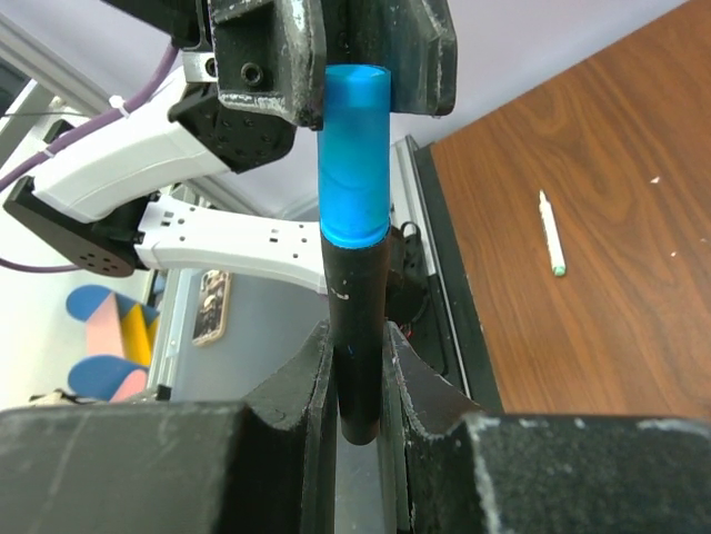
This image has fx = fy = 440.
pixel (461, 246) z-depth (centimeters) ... 55
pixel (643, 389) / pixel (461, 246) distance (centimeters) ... 25
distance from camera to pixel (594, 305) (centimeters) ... 42
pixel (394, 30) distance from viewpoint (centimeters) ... 8
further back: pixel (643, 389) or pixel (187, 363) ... pixel (187, 363)
